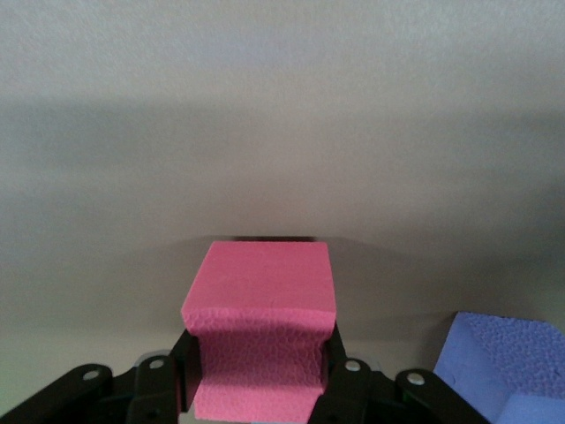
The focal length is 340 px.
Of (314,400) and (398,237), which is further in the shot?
(398,237)

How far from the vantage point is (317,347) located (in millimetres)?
134

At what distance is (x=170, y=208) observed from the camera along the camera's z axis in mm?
186

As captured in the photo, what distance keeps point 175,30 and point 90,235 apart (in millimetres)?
121

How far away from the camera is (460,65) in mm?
153

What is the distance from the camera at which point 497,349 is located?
0.590 feet

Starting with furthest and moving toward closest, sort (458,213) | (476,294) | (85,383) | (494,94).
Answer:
(476,294), (458,213), (494,94), (85,383)

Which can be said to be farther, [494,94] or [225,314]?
[494,94]

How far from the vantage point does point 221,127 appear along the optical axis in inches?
6.60

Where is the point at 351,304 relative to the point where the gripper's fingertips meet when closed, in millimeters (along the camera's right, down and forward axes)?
(50, -9, 42)

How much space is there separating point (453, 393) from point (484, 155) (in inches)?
4.62

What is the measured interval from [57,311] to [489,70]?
0.277 meters

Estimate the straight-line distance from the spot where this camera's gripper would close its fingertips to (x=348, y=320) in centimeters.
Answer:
6.8

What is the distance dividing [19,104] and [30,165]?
0.031 metres

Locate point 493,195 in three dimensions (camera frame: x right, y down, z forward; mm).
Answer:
(108, -10, 176)

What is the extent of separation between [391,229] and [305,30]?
0.107 meters

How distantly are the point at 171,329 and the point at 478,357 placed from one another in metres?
0.181

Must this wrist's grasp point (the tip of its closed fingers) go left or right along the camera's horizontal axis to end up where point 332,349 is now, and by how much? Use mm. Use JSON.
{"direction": "right", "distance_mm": 28}

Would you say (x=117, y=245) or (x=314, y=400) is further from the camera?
(x=117, y=245)

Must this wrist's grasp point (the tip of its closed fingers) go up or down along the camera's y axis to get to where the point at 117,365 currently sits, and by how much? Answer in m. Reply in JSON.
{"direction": "down", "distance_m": 0.041}

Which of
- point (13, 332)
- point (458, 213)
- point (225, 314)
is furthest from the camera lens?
point (13, 332)

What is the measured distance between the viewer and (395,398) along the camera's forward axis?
106 mm

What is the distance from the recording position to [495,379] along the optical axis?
0.167 meters

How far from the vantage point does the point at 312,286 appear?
0.142 metres

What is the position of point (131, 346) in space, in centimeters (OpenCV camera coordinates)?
(-10.3, 8.8, 22.7)

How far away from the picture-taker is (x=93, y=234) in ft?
0.637

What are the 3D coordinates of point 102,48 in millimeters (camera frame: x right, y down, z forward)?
(-84, -77, 155)
